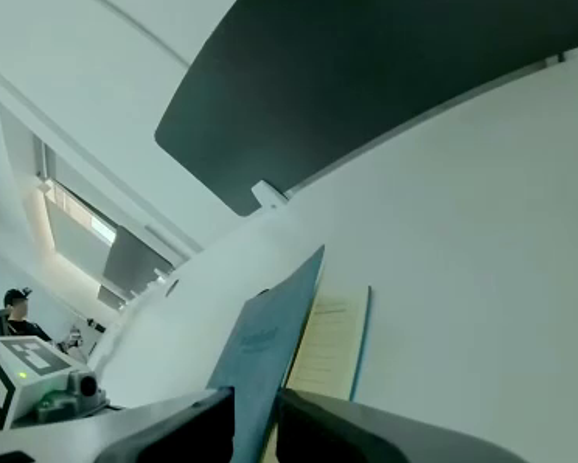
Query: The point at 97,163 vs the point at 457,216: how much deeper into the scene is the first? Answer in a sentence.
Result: The point at 97,163 is 18.0 inches farther back.
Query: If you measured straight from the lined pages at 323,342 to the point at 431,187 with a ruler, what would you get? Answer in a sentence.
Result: That's roughly 6.8 inches.
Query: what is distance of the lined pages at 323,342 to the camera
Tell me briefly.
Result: Somewhere near 6.7 inches.
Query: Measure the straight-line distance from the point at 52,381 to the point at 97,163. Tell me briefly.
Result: roughly 30.5 inches
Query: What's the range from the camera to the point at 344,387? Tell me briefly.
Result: Looks like 5.2 inches.
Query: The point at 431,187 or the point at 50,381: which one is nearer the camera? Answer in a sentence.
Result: The point at 50,381 is closer.
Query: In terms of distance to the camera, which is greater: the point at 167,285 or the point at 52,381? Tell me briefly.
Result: Probably the point at 167,285.
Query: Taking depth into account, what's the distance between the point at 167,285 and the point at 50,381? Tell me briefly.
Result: Looks like 26.3 inches.
